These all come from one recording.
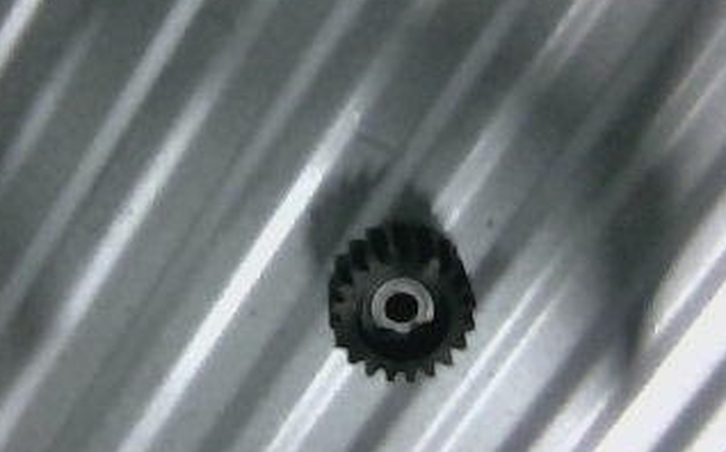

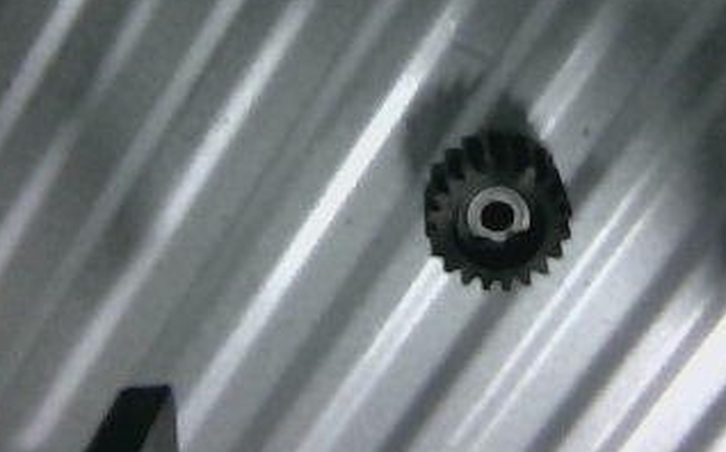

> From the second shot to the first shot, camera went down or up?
up
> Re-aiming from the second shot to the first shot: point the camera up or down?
up
